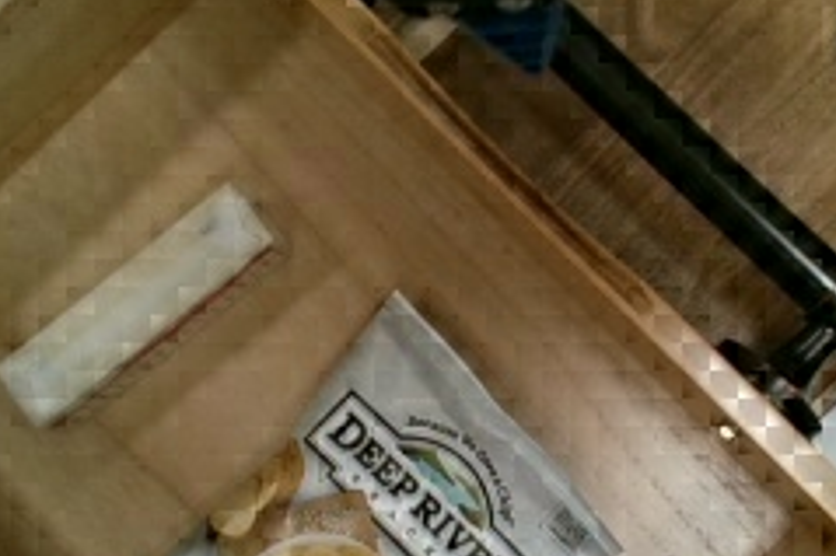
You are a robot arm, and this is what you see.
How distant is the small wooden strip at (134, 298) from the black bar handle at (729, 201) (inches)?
~9 inches
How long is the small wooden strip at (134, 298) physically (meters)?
0.11 meters.
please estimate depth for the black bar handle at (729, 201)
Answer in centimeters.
Looks like 38 centimeters.
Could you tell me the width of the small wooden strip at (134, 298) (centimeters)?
3 centimeters or so.
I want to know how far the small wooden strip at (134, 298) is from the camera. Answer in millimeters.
The camera is 412 millimeters from the small wooden strip at (134, 298).
